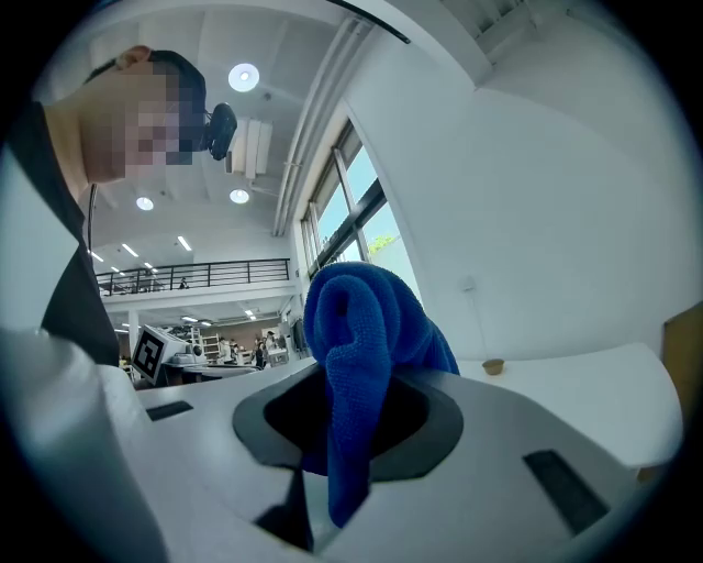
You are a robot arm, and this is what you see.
Along the viewing direction, how far away is pixel (282,289)?
15.4 ft

Compare pixel (444,235) with pixel (347,139): which one is closer to the camera?
pixel (444,235)

At which pixel can you see the bowl, and how far away, in feet?
(492,365), 2.1 ft

Distance between the cloth near (357,341) and pixel (321,233) please
13.4 ft

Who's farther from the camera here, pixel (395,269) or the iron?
I don't see any iron in this image.

